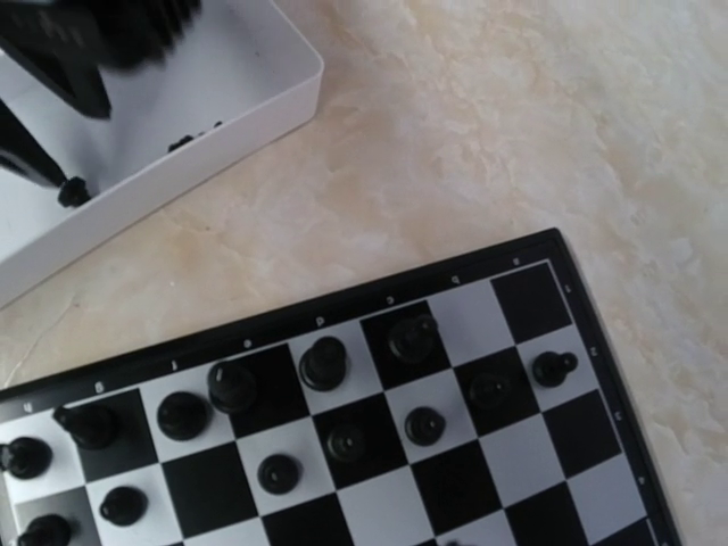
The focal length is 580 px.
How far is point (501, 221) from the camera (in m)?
0.29
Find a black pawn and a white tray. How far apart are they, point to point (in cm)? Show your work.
Black pawn: at (552, 366), depth ≈ 24.4 cm
White tray: at (243, 71), depth ≈ 29.2 cm
Difference across the image ≈ 20.6 cm
Depth difference = 29.2 − 24.4 = 4.8 cm
Total distance = √(difference across the image² + depth difference²) = √(20.6² + 4.8²) = 21.2 cm
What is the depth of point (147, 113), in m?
0.28
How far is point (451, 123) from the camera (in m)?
0.30
